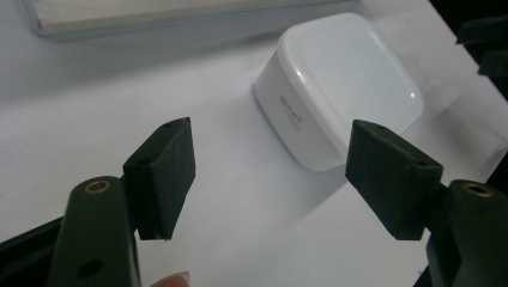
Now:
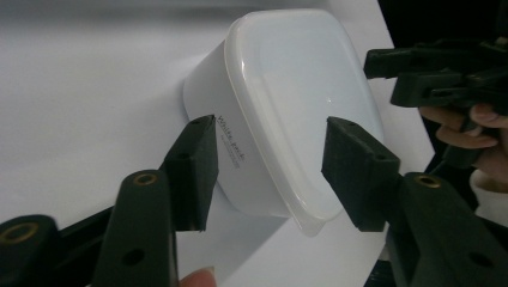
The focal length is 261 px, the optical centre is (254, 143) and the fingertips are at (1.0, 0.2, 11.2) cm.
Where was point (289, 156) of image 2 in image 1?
[332, 112]
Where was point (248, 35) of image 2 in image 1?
[293, 42]
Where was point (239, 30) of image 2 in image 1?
[285, 39]
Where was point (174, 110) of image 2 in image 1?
[251, 103]
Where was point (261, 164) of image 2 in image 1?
[314, 121]
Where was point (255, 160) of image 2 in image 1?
[310, 121]
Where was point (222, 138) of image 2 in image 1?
[284, 111]
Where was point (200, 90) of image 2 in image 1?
[267, 84]
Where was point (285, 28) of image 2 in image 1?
[319, 32]
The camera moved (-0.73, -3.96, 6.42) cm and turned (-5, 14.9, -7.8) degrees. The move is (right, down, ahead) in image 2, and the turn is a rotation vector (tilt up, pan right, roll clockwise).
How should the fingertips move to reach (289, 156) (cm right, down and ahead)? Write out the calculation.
Same point in image 1: (332, 112)
Lens distortion: small
With the camera's turn undone = (332, 112) rotated by (5, -14.9, 7.8) degrees = (267, 96)
Parallax in y = 96 - 156 = -60 px
Pixels from centre = 96 - 143 = -47 px
Depth = (focal length × move down - pixels from centre × move ahead) / parallax = (261 × (-3.96) - (-47) × 6.42) / (-60) = (-1033.56 - (-301.74)) / (-60) = -731.82 / (-60) = 12.2 cm
Right of the camera = (x - centre x) × depth / focal length = (289 - 254) × 12.2 / 261 = 1.6 cm
Down from the camera = (y - centre y) × depth / focal length = (156 - 143) × 12.2 / 261 = 0.6 cm
Offset = (right, down, depth) - fingertips = (1.6, 0.6, 12.2) - (1.0, 0.2, 11.2) = (0.6, 0.4, 1.0) cm
Between the fingers? maybe
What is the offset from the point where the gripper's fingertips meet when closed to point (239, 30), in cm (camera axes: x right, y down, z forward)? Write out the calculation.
Same point in image 1: (285, 39)
Lens distortion: small
With the camera's turn undone = (285, 39) rotated by (5, -14.9, 7.8) degrees = (233, 13)
Parallax in y = 13 - 30 = -17 px
Pixels from centre = 13 - 143 = -130 px
Depth = (focal length × move down - pixels from centre × move ahead) / parallax = (261 × (-3.96) - (-130) × 6.42) / (-17) = (-1033.56 - (-834.6)) / (-17) = -198.96 / (-17) = 11.7 cm
Right of the camera = (x - centre x) × depth / focal length = (239 - 254) × 11.7 / 261 = -0.7 cm
Down from the camera = (y - centre y) × depth / focal length = (30 - 143) × 11.7 / 261 = -5.1 cm
Offset = (right, down, depth) - fingertips = (-0.7, -5.1, 11.7) - (1.0, 0.2, 11.2) = (-1.7, -5.3, 0.5) cm
Between the fingers? no
